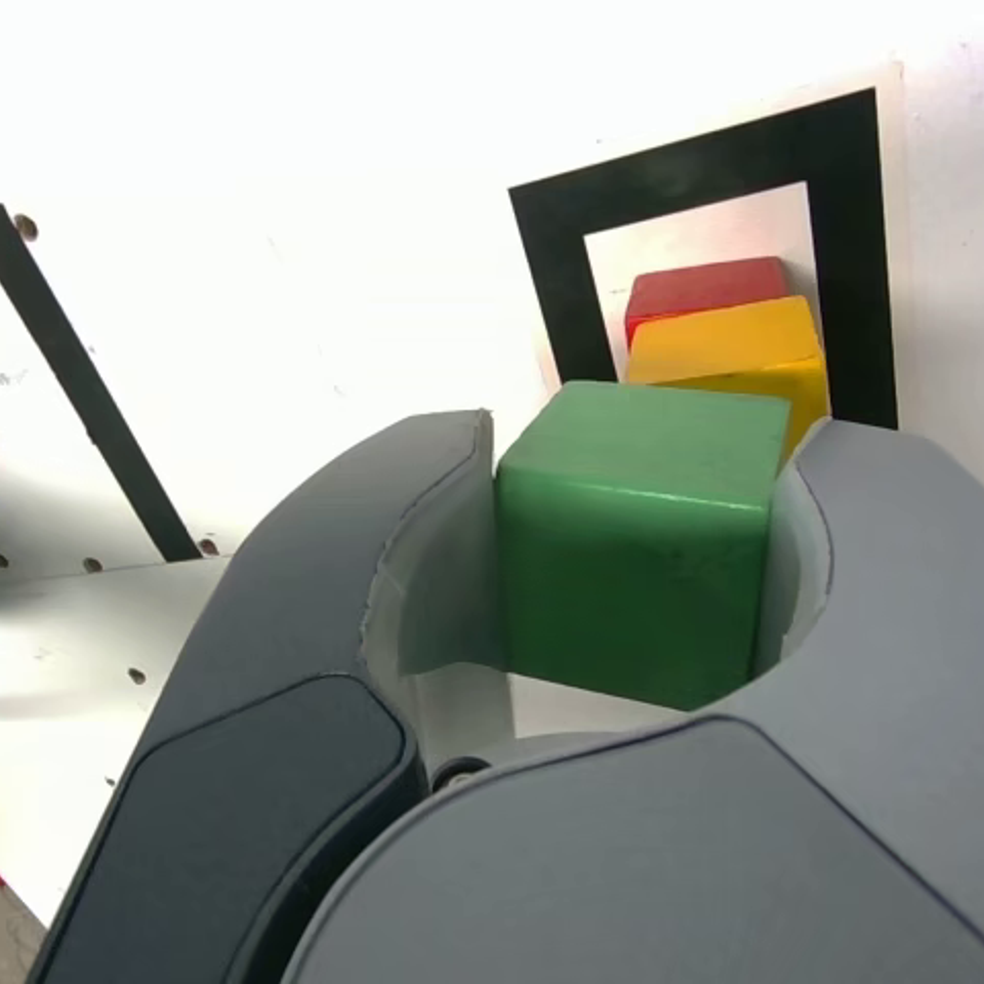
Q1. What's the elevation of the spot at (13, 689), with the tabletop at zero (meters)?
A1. 0.000 m

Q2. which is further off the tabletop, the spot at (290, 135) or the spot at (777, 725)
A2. the spot at (777, 725)

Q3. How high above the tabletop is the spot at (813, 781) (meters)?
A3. 0.195 m

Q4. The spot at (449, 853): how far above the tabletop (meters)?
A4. 0.205 m

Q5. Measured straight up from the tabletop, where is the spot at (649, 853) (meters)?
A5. 0.203 m

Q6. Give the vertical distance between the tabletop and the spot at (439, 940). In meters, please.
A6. 0.210 m

